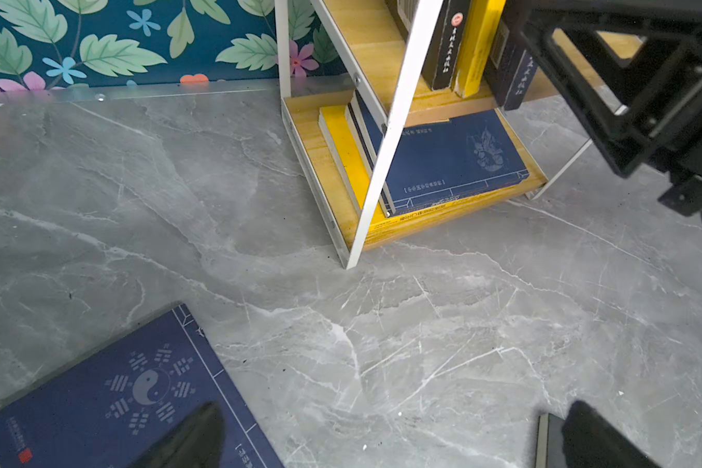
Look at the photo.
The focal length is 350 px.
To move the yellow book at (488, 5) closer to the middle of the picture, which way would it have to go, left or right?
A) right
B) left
B)
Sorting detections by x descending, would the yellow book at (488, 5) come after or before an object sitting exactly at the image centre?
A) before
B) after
A)
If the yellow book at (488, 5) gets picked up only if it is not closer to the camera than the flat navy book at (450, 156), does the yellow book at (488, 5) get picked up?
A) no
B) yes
A)
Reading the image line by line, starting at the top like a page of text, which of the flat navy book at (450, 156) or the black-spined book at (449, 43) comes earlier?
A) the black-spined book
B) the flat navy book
A)
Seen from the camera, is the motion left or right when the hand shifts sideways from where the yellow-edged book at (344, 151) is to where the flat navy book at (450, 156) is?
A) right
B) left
A)
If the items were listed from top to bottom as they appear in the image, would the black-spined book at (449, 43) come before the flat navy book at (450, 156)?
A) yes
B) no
A)
